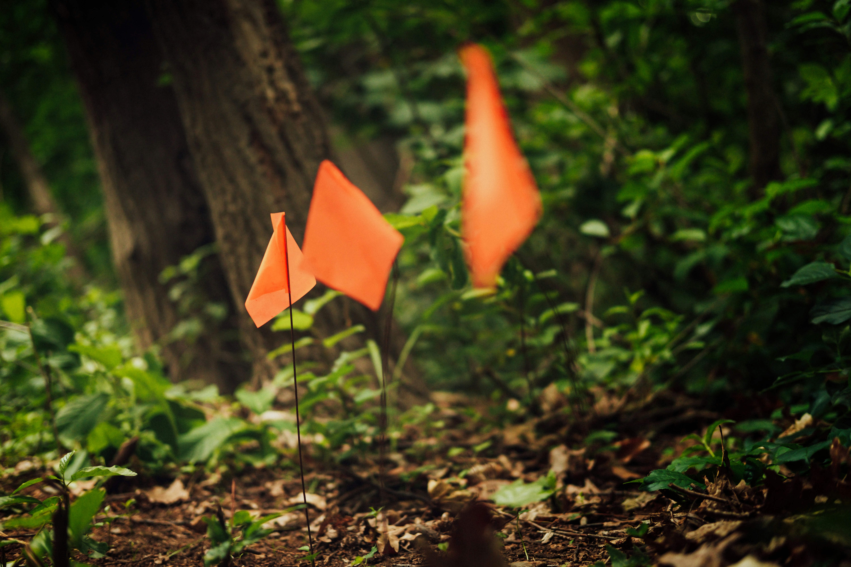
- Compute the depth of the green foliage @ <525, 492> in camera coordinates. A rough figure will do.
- 0.61m
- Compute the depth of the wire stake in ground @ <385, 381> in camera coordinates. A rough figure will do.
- 0.61m
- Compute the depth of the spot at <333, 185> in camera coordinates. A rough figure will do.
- 0.50m
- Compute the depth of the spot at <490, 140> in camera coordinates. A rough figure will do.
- 0.51m
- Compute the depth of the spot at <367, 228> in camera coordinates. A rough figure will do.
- 0.51m
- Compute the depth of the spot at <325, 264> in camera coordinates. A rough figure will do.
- 0.50m
